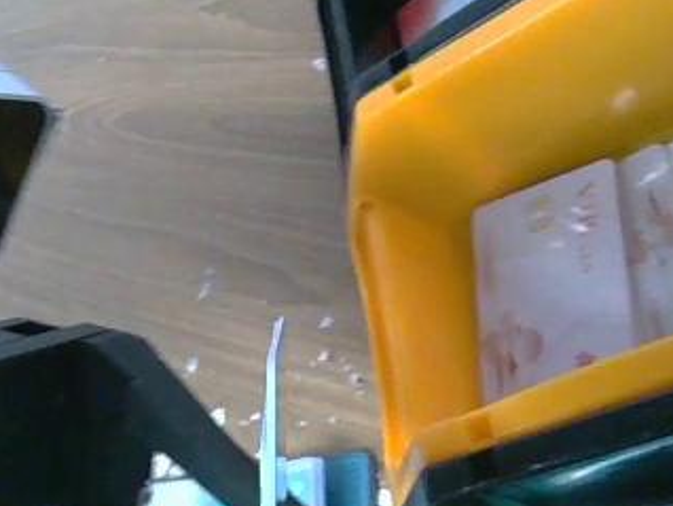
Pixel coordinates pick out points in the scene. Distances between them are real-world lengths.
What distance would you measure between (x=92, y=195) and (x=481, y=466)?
0.37 metres

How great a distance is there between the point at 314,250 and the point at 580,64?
152 millimetres

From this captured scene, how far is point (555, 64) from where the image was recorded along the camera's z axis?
25.6cm

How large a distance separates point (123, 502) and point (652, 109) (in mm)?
203

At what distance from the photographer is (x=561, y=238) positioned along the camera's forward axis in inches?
11.14

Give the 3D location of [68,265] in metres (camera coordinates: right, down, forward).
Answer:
(-0.164, 0.008, 0.498)

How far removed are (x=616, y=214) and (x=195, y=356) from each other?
8.27 inches

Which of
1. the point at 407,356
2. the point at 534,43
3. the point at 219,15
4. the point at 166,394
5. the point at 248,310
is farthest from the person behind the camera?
the point at 219,15

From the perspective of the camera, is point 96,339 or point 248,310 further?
point 248,310

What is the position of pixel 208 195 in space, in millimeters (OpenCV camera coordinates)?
(-67, -29, 435)

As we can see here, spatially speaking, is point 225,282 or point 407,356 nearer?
point 407,356

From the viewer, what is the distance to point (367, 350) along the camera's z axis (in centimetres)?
33.5

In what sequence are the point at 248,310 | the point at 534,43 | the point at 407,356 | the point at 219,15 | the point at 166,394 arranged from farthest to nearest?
the point at 219,15, the point at 248,310, the point at 407,356, the point at 534,43, the point at 166,394

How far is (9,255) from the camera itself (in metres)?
0.55

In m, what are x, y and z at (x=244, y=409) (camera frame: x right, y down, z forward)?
(-0.041, 0.070, 0.365)

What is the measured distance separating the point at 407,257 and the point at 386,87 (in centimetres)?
6.0

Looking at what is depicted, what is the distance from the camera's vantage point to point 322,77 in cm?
41.3

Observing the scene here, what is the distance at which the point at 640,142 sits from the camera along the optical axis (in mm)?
291

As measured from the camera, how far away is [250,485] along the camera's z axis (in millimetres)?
171

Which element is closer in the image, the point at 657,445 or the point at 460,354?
the point at 657,445

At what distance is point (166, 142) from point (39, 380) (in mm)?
315

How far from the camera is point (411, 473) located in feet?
0.73

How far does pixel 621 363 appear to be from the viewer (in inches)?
7.52
